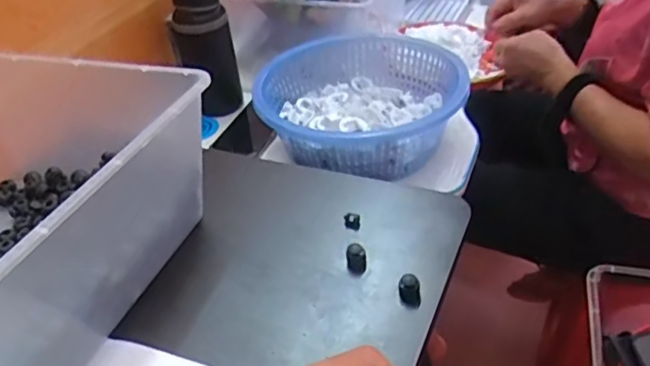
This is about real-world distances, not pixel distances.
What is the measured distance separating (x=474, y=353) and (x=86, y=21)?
126.2 cm

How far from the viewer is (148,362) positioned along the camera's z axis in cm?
43.3

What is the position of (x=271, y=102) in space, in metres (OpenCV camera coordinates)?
(-0.068, -0.102, 0.744)

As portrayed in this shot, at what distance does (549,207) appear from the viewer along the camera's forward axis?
1106mm

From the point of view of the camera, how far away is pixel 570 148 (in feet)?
3.120

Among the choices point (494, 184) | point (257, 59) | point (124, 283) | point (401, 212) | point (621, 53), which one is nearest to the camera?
point (124, 283)

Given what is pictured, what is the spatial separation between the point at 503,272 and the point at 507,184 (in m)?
0.411

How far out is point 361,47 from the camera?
34.80 inches

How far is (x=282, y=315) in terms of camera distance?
0.473 m

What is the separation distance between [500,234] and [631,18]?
52.9cm

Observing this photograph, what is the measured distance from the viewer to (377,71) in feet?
2.929

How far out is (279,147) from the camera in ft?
2.613

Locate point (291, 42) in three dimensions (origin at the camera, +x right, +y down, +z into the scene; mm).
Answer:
(-54, -229, 959)

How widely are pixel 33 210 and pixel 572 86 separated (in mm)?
736

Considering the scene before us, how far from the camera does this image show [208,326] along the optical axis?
482mm

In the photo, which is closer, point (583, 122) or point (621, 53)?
point (621, 53)

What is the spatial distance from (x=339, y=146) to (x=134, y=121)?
23.1cm

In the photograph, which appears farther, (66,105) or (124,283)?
(66,105)

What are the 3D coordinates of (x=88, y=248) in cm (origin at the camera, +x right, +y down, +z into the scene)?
(-17.3, 4.7, 43.1)

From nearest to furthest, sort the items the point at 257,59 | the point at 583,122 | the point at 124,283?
the point at 124,283
the point at 583,122
the point at 257,59

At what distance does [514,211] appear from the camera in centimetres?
116.3

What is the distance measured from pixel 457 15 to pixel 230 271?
3.378 ft

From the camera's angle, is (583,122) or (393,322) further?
(583,122)
